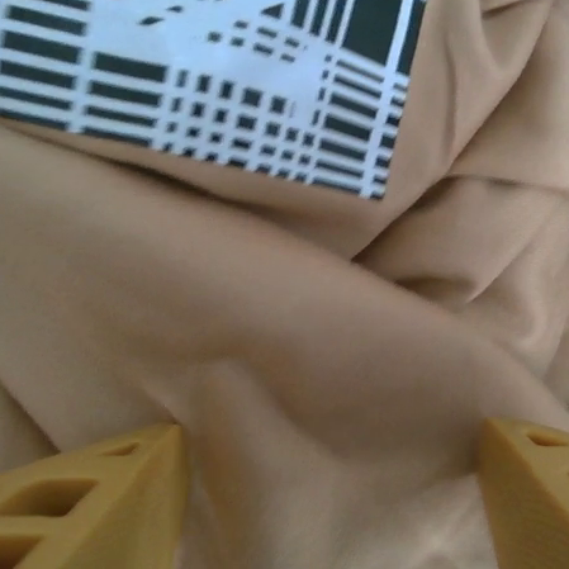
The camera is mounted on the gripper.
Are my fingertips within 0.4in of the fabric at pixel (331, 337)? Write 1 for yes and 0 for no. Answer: 0
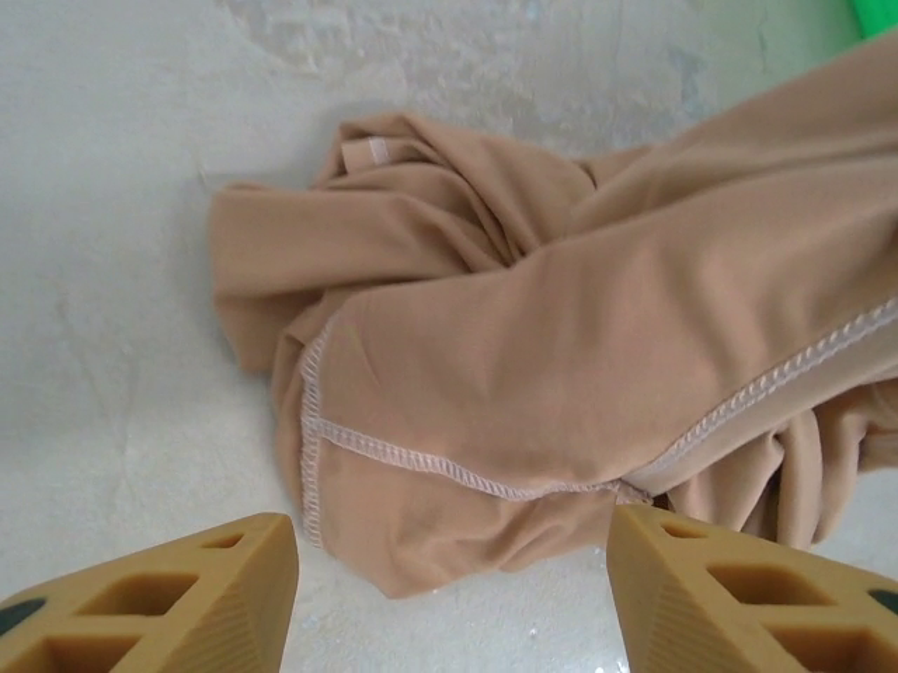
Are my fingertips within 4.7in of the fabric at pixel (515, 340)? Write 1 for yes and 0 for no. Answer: 1
